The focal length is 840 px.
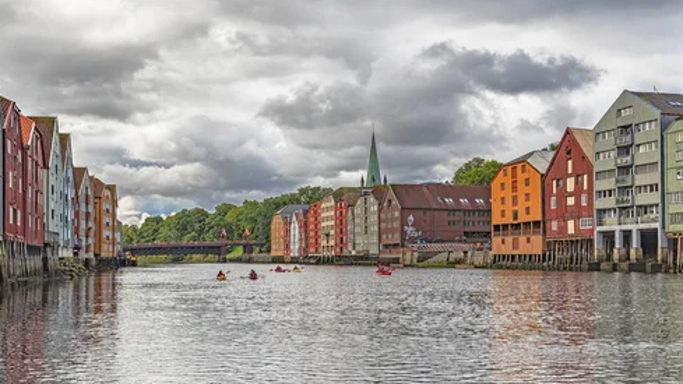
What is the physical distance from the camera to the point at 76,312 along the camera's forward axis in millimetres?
43850

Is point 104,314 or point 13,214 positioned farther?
point 13,214

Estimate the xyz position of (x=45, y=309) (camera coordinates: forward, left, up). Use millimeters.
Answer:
(44945, 15980, -6330)

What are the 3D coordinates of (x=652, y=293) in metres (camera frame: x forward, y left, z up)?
(59.38, -21.71, -7.12)

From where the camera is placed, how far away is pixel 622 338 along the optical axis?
3060cm

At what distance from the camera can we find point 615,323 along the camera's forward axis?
36.8m

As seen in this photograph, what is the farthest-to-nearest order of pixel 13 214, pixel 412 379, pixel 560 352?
pixel 13 214, pixel 560 352, pixel 412 379

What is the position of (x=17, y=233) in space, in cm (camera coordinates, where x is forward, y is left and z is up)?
(7656, 2977, -384)

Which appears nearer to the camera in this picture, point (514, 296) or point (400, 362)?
point (400, 362)

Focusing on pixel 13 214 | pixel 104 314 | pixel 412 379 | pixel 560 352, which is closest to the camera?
pixel 412 379

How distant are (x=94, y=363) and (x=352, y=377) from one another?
768 cm

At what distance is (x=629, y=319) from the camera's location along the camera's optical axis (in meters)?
38.8

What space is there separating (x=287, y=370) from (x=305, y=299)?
37.0 metres

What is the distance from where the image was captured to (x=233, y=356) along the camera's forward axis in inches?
1012

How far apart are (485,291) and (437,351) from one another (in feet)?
141

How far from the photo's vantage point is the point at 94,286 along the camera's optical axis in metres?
77.1

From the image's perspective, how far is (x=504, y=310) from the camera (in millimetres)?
45768

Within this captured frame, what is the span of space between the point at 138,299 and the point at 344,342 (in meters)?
31.8

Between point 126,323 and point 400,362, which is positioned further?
point 126,323

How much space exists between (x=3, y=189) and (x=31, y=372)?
52.8m

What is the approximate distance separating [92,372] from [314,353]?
23.6ft

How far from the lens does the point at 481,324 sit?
37066mm

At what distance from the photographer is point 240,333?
33.3 metres
